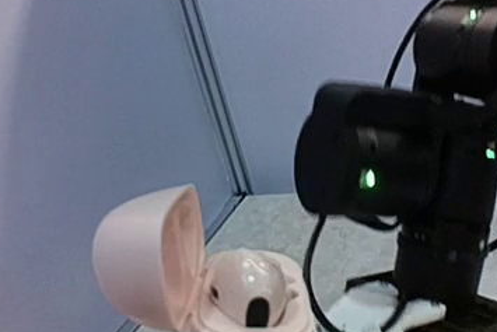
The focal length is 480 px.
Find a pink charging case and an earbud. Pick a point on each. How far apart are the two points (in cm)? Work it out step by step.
Pink charging case: pixel (151, 265), depth: about 7.0 cm
Earbud: pixel (248, 283), depth: about 7.3 cm
Gap in the image plane: about 1.5 cm
Depth gap = 7.3 - 7.0 = 0.3 cm
Total distance = sqrt(gap in the image plane^2 + depth gap^2) = sqrt(1.5^2 + 0.3^2) = 1.5 cm
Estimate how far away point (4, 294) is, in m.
0.474
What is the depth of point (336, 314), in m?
0.245
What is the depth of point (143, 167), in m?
0.728
